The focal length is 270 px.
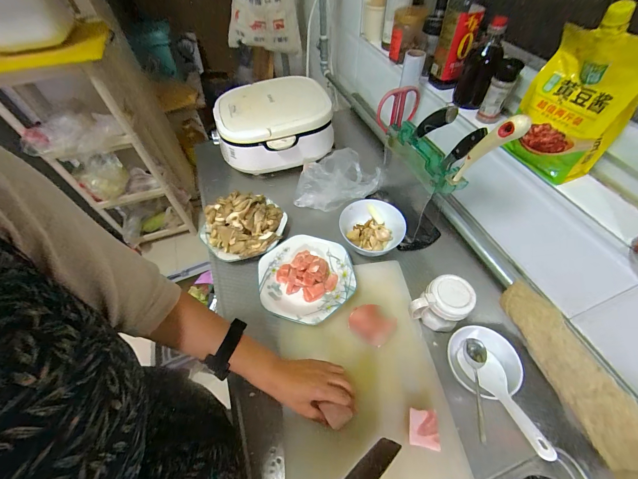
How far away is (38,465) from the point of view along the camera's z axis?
15.2 cm

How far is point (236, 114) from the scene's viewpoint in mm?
732

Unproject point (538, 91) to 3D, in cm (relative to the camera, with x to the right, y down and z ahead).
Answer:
(33.3, -22.4, 41.5)

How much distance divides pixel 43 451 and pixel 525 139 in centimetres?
63.1

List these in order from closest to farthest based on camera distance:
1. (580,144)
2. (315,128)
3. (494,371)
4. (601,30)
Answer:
(601,30) < (580,144) < (494,371) < (315,128)

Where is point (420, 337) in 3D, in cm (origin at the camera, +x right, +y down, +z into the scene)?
(19.0, 18.3, 51.3)

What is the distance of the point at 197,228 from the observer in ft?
5.205

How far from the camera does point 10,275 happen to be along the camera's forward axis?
172mm

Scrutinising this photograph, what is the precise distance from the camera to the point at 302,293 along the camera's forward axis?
576 millimetres

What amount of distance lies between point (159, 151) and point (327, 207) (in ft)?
4.135

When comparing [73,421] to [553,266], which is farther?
[553,266]

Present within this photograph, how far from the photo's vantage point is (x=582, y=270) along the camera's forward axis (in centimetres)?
44.5

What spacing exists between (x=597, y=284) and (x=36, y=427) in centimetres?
65.0

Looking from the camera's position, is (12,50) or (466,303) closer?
(466,303)

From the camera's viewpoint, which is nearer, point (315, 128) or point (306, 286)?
point (306, 286)

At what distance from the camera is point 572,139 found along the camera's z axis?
394 mm

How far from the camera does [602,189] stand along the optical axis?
422 millimetres

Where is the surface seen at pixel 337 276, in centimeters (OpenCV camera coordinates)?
(4.0, 7.9, 58.5)

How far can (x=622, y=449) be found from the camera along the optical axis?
355mm

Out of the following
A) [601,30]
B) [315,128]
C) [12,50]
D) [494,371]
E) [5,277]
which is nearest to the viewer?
[5,277]

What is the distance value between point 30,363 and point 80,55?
3.781 ft

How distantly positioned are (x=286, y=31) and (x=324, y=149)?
0.655 metres

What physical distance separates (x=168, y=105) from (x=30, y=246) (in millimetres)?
1548
